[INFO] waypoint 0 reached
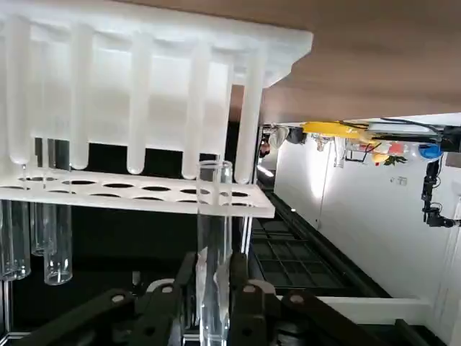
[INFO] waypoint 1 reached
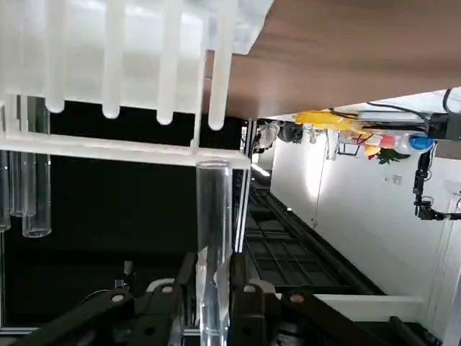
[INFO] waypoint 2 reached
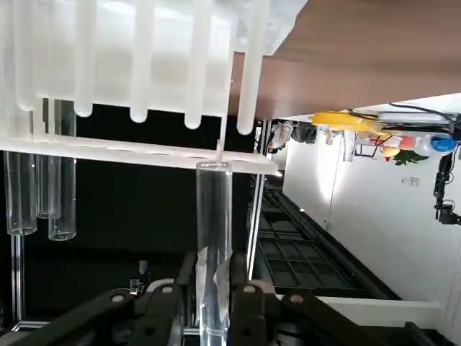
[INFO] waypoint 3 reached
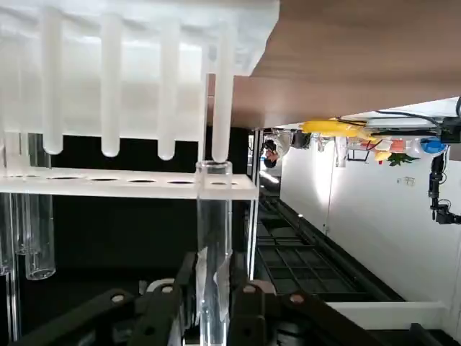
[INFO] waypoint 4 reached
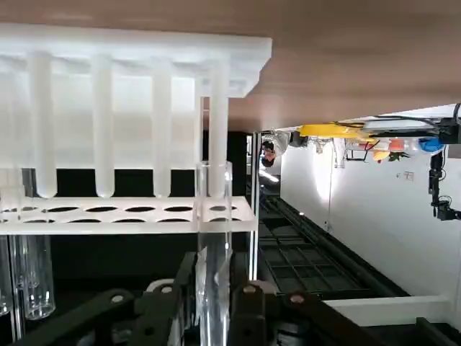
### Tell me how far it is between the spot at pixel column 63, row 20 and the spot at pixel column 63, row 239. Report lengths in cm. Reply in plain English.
Estimated: 149.0 centimetres.

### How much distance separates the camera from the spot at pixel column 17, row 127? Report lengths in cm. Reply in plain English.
Roughly 16.3 centimetres.

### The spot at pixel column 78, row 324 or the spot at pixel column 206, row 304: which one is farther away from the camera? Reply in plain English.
The spot at pixel column 206, row 304, it's more distant.

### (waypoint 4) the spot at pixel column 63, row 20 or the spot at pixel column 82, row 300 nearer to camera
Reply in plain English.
The nearer one is the spot at pixel column 63, row 20.

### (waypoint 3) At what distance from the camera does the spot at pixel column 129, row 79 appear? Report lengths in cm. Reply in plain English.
16.9 centimetres or so.

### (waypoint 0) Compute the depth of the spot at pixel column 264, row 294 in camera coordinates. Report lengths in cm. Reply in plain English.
10.9 centimetres, roughly.

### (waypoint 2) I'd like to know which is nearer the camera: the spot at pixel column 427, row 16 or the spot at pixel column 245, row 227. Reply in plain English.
The spot at pixel column 427, row 16 is nearer the lens.

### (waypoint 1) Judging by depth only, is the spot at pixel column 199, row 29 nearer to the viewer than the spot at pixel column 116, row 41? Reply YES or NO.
NO

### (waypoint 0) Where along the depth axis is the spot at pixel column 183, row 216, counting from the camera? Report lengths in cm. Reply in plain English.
It's roughly 142.8 centimetres from the lens.

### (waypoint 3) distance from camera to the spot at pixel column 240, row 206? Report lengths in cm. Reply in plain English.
Maybe 142.4 centimetres.

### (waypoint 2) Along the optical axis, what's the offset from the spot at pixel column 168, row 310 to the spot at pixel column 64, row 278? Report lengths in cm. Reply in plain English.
Around 133.3 centimetres, I think.

